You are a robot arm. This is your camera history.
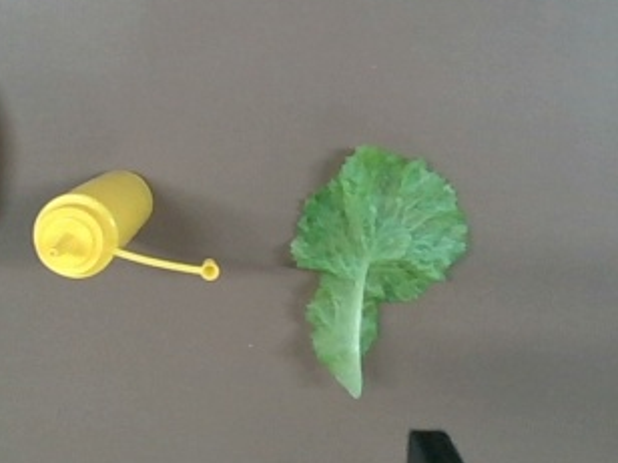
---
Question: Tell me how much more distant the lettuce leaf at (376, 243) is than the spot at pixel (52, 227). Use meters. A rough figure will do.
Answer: The gap is 0.14 m.

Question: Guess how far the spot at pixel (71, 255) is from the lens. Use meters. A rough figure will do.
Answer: The spot at pixel (71, 255) sits about 0.41 m away.

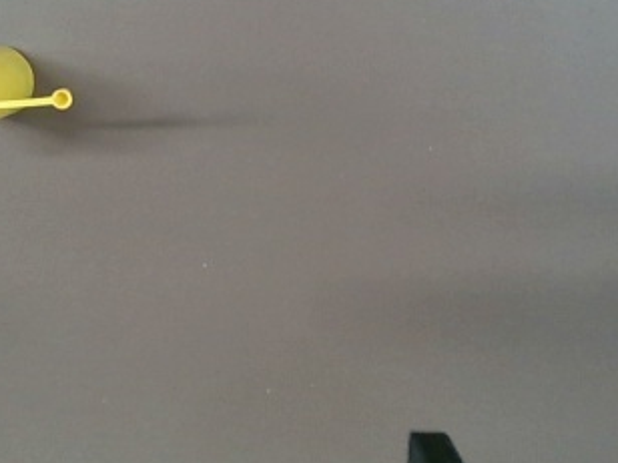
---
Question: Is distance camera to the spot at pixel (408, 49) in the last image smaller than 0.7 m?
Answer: Yep

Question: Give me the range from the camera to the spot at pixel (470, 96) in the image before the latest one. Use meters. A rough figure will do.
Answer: It's about 0.56 m away.

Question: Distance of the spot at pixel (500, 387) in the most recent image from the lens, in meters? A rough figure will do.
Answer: Its depth is about 0.59 m.

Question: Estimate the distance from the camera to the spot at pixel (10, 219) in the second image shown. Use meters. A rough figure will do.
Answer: Its depth is about 0.53 m.

